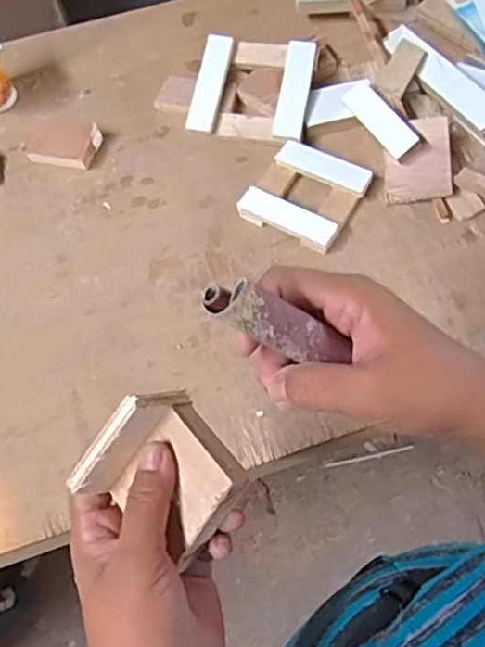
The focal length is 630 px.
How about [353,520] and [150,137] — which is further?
[353,520]

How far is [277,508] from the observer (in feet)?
4.036

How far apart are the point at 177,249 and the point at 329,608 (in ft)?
1.045

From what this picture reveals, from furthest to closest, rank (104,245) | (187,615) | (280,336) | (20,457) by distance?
1. (104,245)
2. (20,457)
3. (187,615)
4. (280,336)

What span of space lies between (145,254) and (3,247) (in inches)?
5.18

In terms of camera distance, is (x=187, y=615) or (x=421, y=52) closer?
(x=187, y=615)

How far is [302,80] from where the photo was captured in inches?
23.36

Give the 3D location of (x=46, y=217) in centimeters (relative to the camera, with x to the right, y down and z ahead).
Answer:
(-18.1, -10.0, 59.7)

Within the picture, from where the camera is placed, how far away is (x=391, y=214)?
22.33 inches

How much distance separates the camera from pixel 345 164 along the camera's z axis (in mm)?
571

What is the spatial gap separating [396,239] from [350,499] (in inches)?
30.92

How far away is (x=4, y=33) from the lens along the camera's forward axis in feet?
2.903

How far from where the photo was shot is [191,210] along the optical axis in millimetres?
588

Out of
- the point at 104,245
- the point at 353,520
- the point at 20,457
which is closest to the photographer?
the point at 20,457

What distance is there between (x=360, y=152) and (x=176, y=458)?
38.8 centimetres

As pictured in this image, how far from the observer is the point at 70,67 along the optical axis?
0.671 metres

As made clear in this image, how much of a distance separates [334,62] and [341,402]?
18.43 inches

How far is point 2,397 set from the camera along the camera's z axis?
532mm

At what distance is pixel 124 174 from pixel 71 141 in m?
0.066

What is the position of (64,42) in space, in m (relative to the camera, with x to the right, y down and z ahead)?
(-0.192, -0.305, 0.682)

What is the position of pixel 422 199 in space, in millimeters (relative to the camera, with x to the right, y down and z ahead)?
(164, -113, 559)

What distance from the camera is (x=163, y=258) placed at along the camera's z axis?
568 millimetres

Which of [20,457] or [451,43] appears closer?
[20,457]
